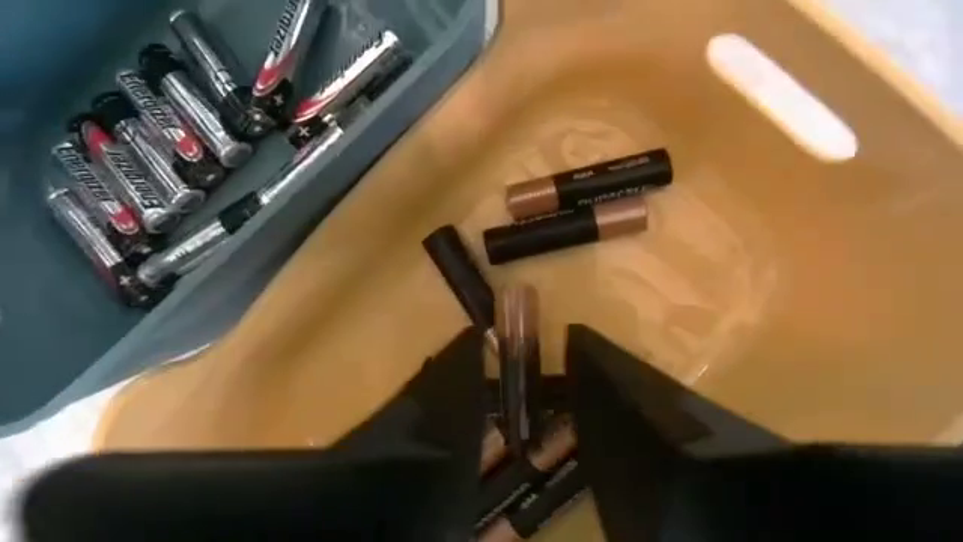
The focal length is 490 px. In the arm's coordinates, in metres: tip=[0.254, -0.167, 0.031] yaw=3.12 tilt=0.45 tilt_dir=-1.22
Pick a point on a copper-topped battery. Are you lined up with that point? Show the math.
Copper-topped battery: pixel (516, 354)
Spot straight below the gripper: (533, 343)
Error right in the picture ≈ -0.004 m
Error up in the picture ≈ -0.003 m
Picture right, in the arm's axes = (cos(yaw), sin(yaw)) = (cos(3.12), sin(3.12)) = (-1.000, 0.022)
Picture up, in the arm's axes = (-sin(yaw), cos(yaw)) = (-0.022, -1.000)
Move = error right × picture right + error up × picture up = -0.004 × (-1.000, 0.022) + (-0.003) × (-0.022, -1.000) = (0.004, 0.003) m
Target = tip + move = (0.254, -0.167) + (0.004, 0.003) = (0.258, -0.164) m
Length of the move = √(0.004² + 0.003²) = 0.005 m
Lined up (within 0.02 m)? 0.005 < 0.02, so yes
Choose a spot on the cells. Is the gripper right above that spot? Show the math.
Cells: pixel (580, 196)
Spot straight below the gripper: (533, 343)
Error right in the picture ≈ 0.012 m
Error up in the picture ≈ 0.038 m
Picture right, in the arm's axes = (cos(yaw), sin(yaw)) = (cos(3.12), sin(3.12)) = (-1.000, 0.022)
Picture up, in the arm's axes = (-sin(yaw), cos(yaw)) = (-0.022, -1.000)
Move = error right × picture right + error up × picture up = 0.012 × (-1.000, 0.022) + 0.038 × (-0.022, -1.000) = (-0.013, -0.038) m
Target = tip + move = (0.254, -0.167) + (-0.013, -0.038) = (0.241, -0.205) m
Length of the move = √((-0.013)² + (-0.038)²) = 0.040 m
Lined up (within 0.02 m)? 0.040 ≥ 0.02, so no
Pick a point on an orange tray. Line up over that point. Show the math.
Orange tray: pixel (783, 286)
Spot straight below the gripper: (533, 343)
Error right in the picture ≈ 0.063 m
Error up in the picture ≈ 0.015 m
Picture right, in the arm's axes = (cos(yaw), sin(yaw)) = (cos(3.12), sin(3.12)) = (-1.000, 0.022)
Picture up, in the arm's axes = (-sin(yaw), cos(yaw)) = (-0.022, -1.000)
Move = error right × picture right + error up × picture up = 0.063 × (-1.000, 0.022) + 0.015 × (-0.022, -1.000) = (-0.063, -0.014) m
Target = tip + move = (0.254, -0.167) + (-0.063, -0.014) = (0.191, -0.181) m
Length of the move = √((-0.063)² + (-0.014)²) = 0.065 m
Lined up already (within 0.02 m)? 0.065 ≥ 0.02, so no
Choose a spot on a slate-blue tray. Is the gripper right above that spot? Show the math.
Slate-blue tray: pixel (226, 301)
Spot straight below the gripper: (533, 343)
Error right in the picture ≈ -0.061 m
Error up in the picture ≈ 0.011 m
Picture right, in the arm's axes = (cos(yaw), sin(yaw)) = (cos(3.12), sin(3.12)) = (-1.000, 0.022)
Picture up, in the arm's axes = (-sin(yaw), cos(yaw)) = (-0.022, -1.000)
Move = error right × picture right + error up × picture up = -0.061 × (-1.000, 0.022) + 0.011 × (-0.022, -1.000) = (0.061, -0.012) m
Target = tip + move = (0.254, -0.167) + (0.061, -0.012) = (0.315, -0.179) m
Length of the move = √(0.061² + (-0.012)²) = 0.062 m
Lined up (within 0.02 m)? 0.062 ≥ 0.02, so no
